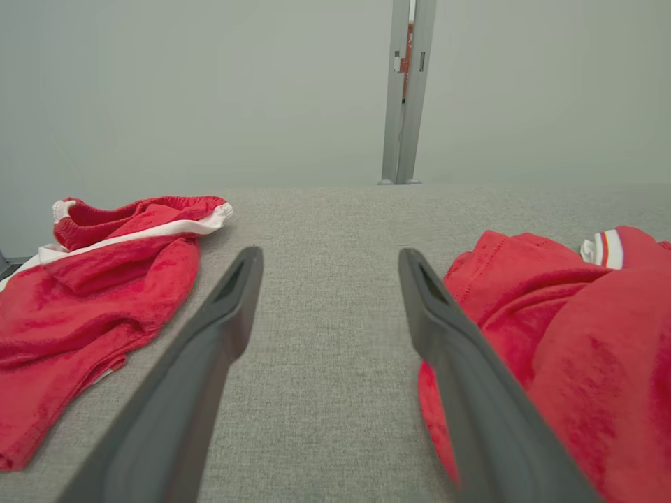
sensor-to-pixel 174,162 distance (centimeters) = 71.4
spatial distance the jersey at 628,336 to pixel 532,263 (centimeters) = 8.2
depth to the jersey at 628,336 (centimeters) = 15.7
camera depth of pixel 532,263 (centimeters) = 23.3
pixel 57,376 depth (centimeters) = 19.3
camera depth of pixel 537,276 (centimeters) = 21.5
